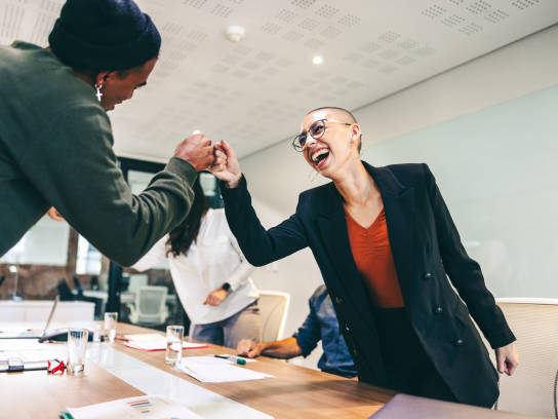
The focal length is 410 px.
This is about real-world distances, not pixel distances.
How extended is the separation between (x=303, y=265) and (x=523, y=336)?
3619mm

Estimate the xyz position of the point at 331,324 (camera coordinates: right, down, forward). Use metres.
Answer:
(0.27, 0.59, 2.14)

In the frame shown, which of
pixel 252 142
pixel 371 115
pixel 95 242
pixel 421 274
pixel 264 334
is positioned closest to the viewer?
pixel 95 242

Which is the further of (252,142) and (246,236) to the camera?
(252,142)

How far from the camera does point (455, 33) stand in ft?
10.3

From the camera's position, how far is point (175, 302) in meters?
6.16

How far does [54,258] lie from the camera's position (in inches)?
208

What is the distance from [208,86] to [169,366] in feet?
10.5

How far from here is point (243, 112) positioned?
181 inches

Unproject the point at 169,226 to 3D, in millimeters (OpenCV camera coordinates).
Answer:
(-243, 38, 907)

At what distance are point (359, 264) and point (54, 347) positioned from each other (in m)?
1.19

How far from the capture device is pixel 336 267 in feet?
4.61

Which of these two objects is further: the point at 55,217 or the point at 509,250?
the point at 509,250

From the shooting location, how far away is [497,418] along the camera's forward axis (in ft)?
2.20

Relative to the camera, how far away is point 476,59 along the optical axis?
11.6ft

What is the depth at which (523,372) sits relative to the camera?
1.46 m

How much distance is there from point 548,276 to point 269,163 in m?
3.69

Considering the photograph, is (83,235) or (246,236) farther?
(246,236)

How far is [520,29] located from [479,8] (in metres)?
0.48

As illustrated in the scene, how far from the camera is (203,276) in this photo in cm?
275

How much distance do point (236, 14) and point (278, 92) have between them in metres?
1.29

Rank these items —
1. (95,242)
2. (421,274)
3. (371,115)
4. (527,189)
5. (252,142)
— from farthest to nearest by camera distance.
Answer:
(252,142), (371,115), (527,189), (421,274), (95,242)

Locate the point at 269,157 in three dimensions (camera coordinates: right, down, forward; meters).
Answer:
(-0.14, -0.73, 5.83)
